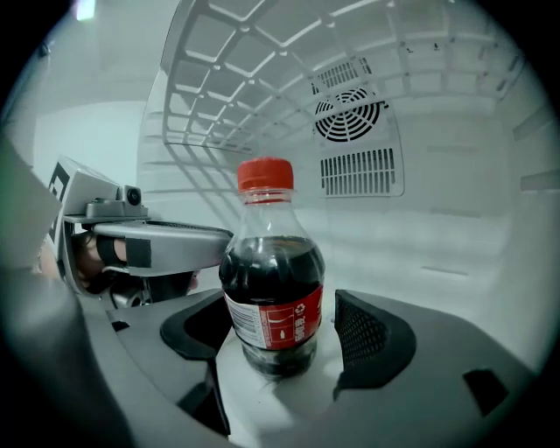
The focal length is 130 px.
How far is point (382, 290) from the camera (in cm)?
13.4
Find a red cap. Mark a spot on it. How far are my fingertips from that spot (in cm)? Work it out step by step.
Where the fingertips would meet: at (272, 284), depth ≈ 10.7 cm
Red cap: at (261, 173), depth ≈ 5.5 cm
Forward = object depth - fingertip depth = 5.5 - 10.7 = -5.2 cm
Right of the fingertips ≈ -0.1 cm
Down from the fingertips ≈ -7.4 cm
Total distance = √(forward² + right² + down²) = √((-5.2)² + (-0.1)² + (-7.4)²) = 9.0 cm
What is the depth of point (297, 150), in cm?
18.9
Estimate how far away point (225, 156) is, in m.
0.206
